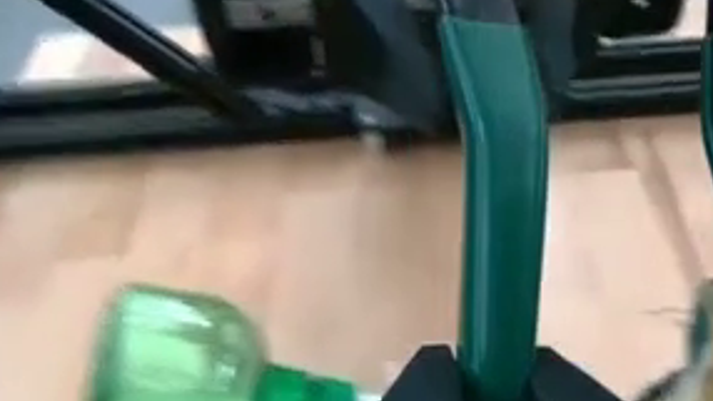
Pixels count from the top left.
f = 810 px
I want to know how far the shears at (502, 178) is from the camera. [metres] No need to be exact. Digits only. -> 0.10
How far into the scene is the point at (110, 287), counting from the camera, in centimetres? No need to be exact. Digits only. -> 49
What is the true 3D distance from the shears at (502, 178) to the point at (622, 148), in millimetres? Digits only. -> 480
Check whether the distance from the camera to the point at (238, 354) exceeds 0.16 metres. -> yes
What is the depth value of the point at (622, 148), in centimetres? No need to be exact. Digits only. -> 55
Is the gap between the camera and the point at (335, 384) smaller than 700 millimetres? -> yes
